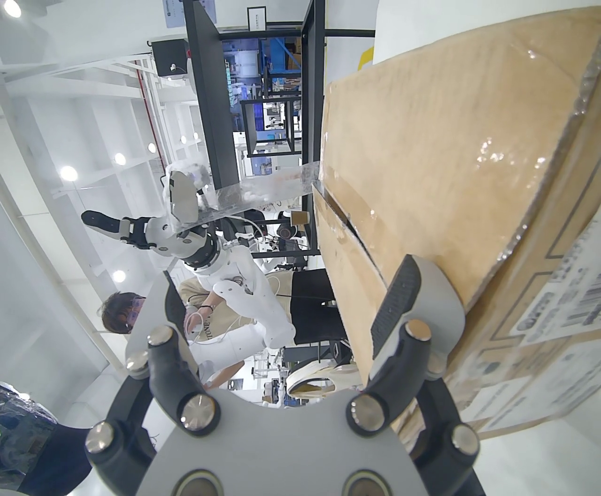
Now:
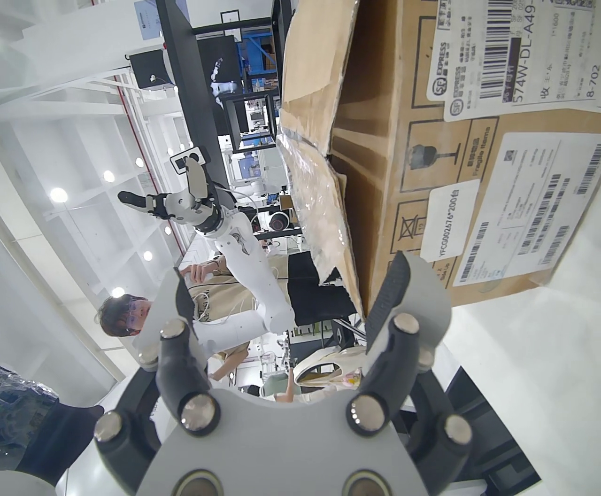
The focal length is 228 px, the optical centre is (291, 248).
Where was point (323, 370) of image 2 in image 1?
[316, 384]
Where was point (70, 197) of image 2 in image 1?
[79, 177]
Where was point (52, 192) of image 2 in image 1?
[63, 170]
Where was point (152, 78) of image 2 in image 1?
[172, 67]
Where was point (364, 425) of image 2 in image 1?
on the gripper
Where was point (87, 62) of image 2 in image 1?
[109, 43]
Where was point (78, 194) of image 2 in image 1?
[88, 174]
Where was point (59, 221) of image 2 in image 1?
[67, 199]
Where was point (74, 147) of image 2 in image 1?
[88, 127]
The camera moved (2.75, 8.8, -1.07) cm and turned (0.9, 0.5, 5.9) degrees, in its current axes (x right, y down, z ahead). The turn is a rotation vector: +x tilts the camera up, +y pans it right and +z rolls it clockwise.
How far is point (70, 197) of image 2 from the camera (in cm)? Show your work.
Match in image 1: (79, 177)
Lens distortion: too large to triangulate
Estimated depth ≈ 370.8 cm
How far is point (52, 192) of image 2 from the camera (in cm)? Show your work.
Match in image 1: (63, 170)
Lens distortion: too large to triangulate
Estimated depth ≈ 343.1 cm
